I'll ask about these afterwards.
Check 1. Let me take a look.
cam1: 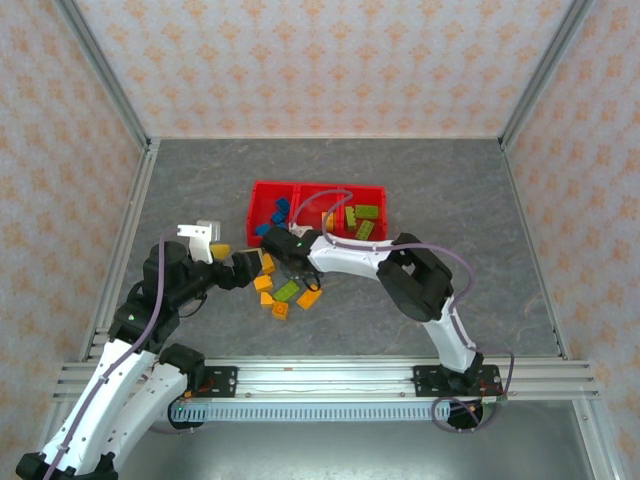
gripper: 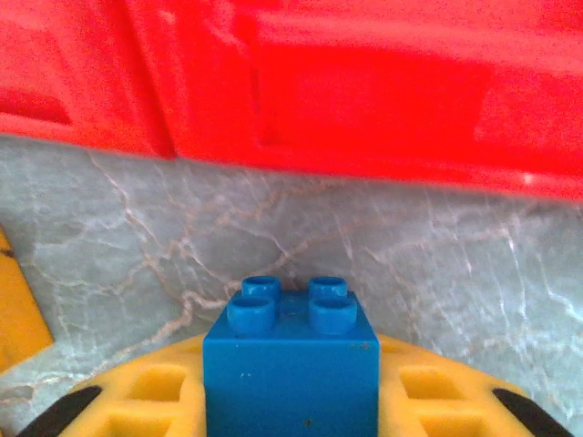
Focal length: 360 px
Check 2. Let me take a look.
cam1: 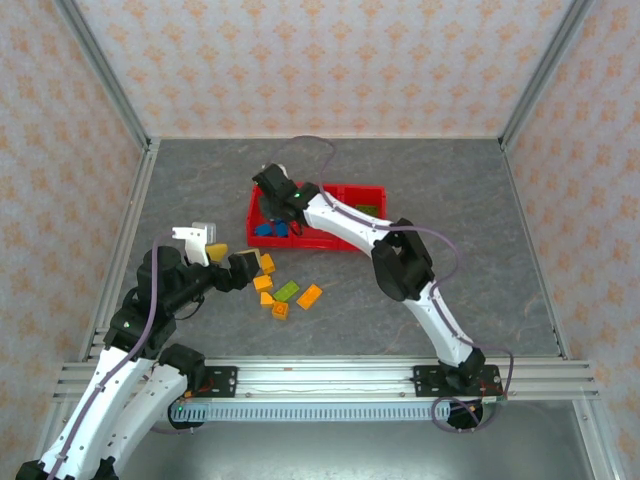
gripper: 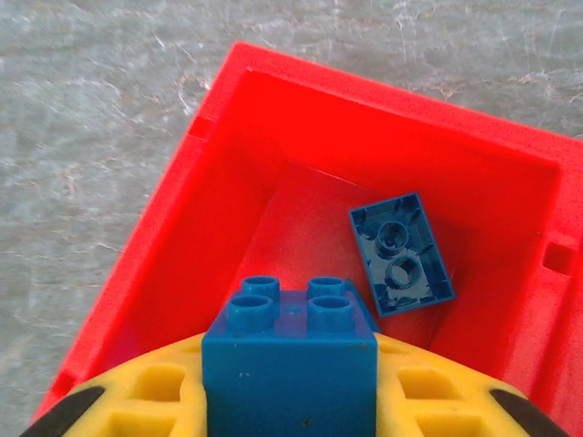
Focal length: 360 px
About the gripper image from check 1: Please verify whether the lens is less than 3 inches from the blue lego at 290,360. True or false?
true

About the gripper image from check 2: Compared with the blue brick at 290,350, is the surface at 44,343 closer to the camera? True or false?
false

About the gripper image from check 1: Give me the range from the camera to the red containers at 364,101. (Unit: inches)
Depth: 2.0 inches.

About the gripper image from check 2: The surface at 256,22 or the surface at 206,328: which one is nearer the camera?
The surface at 206,328 is in front.

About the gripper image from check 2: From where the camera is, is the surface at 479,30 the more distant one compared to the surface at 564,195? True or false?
true

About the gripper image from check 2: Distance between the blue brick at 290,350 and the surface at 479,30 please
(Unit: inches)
About 8.3 inches apart.

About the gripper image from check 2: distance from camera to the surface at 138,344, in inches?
The surface at 138,344 sits about 4.9 inches away.

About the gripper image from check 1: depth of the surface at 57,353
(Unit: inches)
Roughly 4.0 inches from the viewpoint.

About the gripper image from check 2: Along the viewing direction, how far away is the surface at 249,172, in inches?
Roughly 6.0 inches from the viewpoint.

